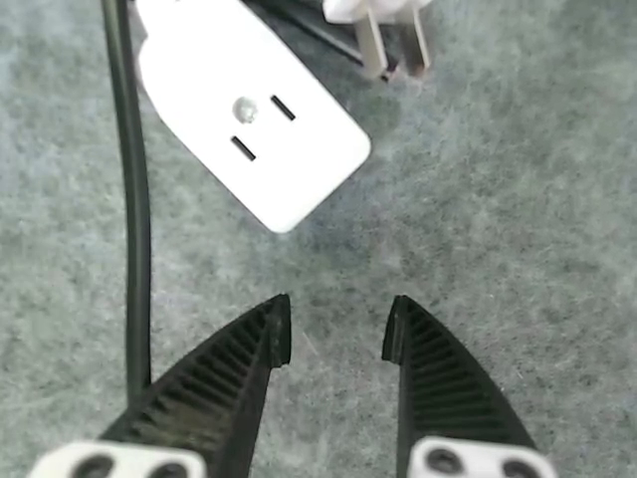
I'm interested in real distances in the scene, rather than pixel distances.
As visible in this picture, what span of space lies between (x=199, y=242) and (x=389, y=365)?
67mm

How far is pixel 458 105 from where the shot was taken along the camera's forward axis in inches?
4.65

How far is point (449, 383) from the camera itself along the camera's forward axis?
9.3 centimetres

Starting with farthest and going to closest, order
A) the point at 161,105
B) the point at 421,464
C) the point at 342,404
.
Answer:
the point at 342,404, the point at 161,105, the point at 421,464

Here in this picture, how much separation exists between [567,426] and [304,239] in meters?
0.106

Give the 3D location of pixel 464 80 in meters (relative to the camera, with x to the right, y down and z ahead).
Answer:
(0.035, -0.041, 0.117)

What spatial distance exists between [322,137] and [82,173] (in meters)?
0.066

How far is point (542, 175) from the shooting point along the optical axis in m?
0.124

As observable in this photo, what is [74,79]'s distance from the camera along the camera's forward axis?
0.111m

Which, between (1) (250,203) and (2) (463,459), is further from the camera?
(1) (250,203)

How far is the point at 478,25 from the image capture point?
11.3 centimetres

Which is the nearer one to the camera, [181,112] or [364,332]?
[181,112]

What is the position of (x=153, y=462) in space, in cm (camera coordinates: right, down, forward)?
(-2.7, 3.4, 6.9)

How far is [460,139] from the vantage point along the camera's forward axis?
0.120 m

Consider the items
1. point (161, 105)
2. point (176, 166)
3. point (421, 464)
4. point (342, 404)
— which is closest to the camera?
point (421, 464)

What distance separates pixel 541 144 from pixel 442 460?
88 mm

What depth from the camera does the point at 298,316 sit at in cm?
13.1

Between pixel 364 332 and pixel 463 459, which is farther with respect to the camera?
pixel 364 332

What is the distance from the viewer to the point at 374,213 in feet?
0.407

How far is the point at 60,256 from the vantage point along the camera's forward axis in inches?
4.80

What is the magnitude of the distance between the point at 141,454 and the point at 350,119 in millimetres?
75

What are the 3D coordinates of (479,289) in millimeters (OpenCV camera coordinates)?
(44, 15, 132)

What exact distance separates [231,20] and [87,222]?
6.6cm
